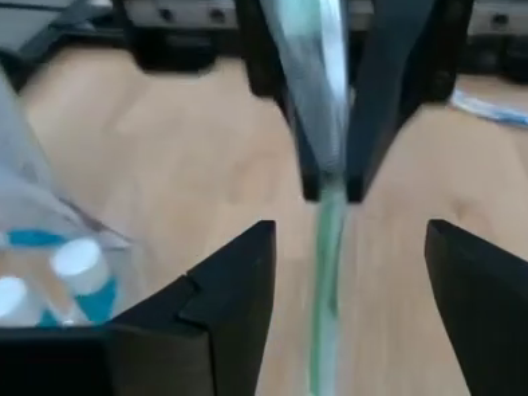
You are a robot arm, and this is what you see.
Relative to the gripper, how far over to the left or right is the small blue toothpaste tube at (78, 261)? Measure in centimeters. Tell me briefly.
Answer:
12.8 cm left, approximately.
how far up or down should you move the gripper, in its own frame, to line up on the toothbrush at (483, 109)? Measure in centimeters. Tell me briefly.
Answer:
Shift 5.6 cm down.
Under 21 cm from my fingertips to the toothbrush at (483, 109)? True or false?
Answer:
False.
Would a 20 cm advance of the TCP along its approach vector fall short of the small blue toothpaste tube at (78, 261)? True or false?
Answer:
False.
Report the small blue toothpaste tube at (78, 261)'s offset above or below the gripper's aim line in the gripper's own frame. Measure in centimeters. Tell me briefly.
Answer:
You'd move 6.9 cm down.
